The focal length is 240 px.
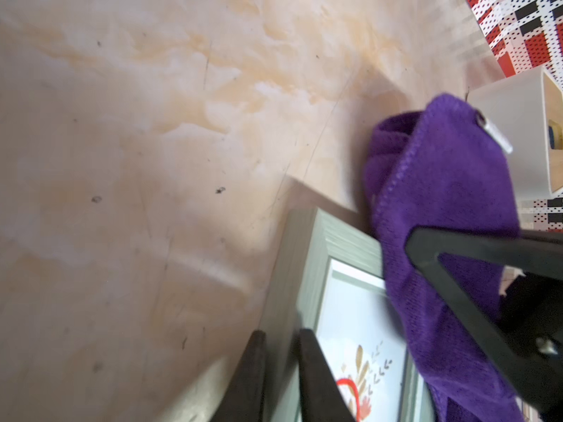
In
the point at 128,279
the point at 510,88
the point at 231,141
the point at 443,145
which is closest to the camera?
the point at 128,279

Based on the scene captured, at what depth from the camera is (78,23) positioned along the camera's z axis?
2.81 inches

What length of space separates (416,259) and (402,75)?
145 mm

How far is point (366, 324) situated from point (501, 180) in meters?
0.101

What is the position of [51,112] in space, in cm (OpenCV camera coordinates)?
(-6.8, -2.7, 6.8)

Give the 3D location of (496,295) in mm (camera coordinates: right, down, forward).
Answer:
(105, 39, 117)

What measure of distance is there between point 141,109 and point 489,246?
0.494 feet

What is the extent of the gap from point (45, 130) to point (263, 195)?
7.5 centimetres

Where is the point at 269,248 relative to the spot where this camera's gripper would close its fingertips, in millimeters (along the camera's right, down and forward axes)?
(-4, -33, 14)

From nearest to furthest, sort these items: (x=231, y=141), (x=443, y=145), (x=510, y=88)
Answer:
(x=231, y=141) < (x=443, y=145) < (x=510, y=88)

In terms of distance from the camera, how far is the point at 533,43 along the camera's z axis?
1.338 ft

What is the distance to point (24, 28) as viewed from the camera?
64 millimetres

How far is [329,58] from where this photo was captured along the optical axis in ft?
0.456

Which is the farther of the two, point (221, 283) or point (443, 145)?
point (443, 145)

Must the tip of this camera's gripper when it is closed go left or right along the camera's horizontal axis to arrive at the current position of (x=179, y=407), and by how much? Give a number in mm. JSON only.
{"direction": "left", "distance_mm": 36}

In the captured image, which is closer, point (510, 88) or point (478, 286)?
point (478, 286)

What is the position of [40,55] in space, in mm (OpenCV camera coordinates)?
(-70, -42, 66)

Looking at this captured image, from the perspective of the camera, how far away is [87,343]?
0.071 meters

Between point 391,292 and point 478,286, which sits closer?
point 478,286

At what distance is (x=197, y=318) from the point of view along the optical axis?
3.58 inches

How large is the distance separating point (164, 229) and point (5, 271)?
40 millimetres

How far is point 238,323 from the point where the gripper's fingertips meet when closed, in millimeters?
18

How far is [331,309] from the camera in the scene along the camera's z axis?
0.398 feet

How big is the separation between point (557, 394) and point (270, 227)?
138mm

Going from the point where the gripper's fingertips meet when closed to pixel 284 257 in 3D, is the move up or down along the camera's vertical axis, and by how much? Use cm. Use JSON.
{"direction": "up", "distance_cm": 2.9}

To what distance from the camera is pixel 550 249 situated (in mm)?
96

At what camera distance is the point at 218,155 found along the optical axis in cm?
9.6
